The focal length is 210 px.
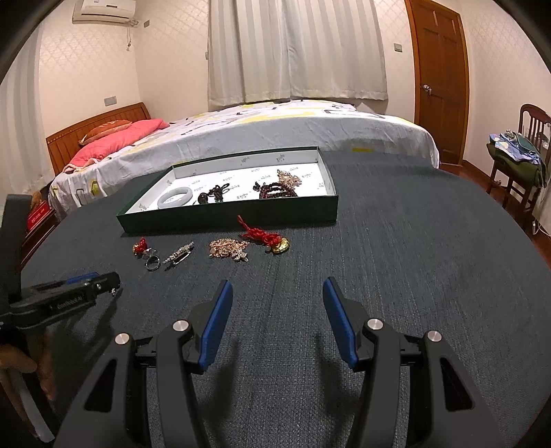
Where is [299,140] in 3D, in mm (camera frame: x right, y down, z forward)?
(60, -260, 560)

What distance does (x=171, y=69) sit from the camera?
1.492 meters

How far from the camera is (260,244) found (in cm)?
22.9

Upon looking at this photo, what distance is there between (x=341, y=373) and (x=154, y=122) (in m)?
1.917

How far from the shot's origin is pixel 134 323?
15.3 cm

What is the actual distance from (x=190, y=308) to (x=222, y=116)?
118.3 centimetres

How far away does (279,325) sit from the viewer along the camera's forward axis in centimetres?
15.1

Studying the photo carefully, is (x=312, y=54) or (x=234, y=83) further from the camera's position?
(x=234, y=83)

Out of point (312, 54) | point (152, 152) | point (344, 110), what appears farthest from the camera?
point (312, 54)

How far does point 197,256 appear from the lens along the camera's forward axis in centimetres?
22.3

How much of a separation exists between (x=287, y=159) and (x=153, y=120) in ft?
5.338

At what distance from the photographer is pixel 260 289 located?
0.180 meters

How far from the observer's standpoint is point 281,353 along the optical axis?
132 millimetres

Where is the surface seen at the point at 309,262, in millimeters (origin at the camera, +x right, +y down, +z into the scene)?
(30, 29, 200)

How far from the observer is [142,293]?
0.183 meters

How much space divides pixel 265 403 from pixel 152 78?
2.669 m

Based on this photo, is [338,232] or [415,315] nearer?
[415,315]

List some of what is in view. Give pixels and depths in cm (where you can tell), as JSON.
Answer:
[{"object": "bed", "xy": [276, 128], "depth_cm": 55.6}, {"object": "wooden door", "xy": [439, 79]}]
